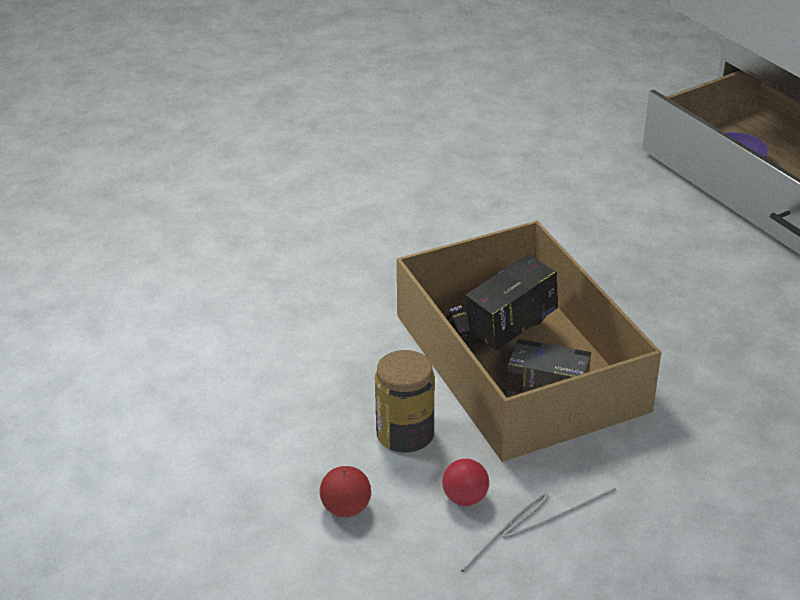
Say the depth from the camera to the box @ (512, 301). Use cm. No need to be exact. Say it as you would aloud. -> One hundred ninety-eight centimetres.
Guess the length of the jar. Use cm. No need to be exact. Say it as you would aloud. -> Fifteen centimetres.
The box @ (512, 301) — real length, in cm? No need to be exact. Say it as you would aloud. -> Sixteen centimetres.
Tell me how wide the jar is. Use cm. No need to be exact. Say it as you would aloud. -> Nine centimetres.
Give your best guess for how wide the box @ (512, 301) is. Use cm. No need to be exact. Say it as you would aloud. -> Ten centimetres.
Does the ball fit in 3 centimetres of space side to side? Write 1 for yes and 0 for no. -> 0
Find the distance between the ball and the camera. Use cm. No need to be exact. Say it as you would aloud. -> One hundred eighty-three centimetres.
